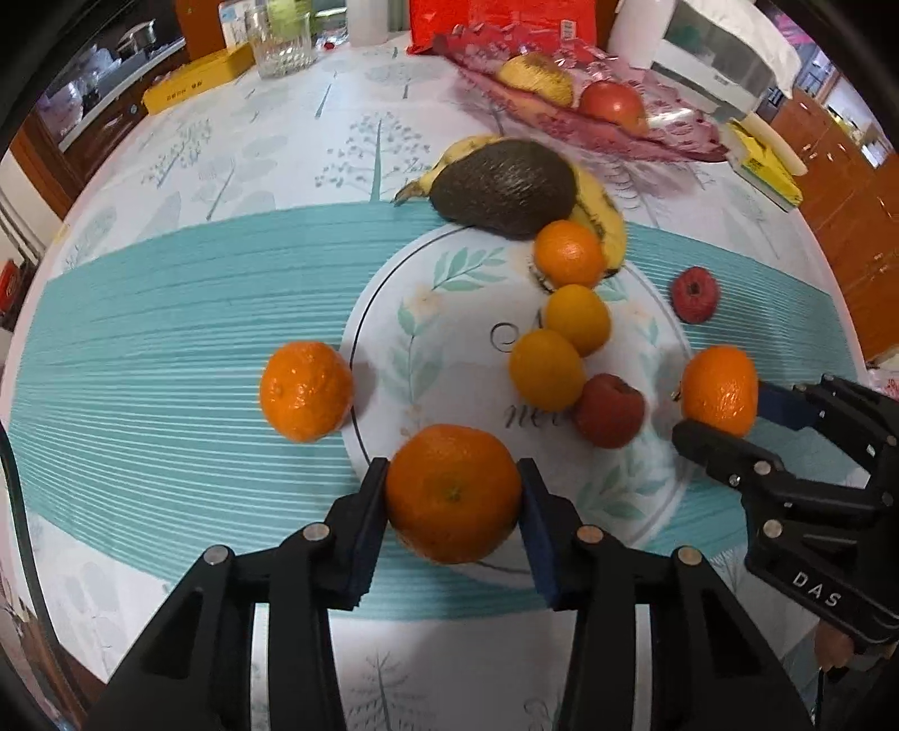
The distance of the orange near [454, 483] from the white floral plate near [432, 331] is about 9 cm.
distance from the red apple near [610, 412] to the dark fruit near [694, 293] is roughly 11 cm
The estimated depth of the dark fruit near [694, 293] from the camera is 16 cm.
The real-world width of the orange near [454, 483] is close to 4 cm.
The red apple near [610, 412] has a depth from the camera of 13 cm.
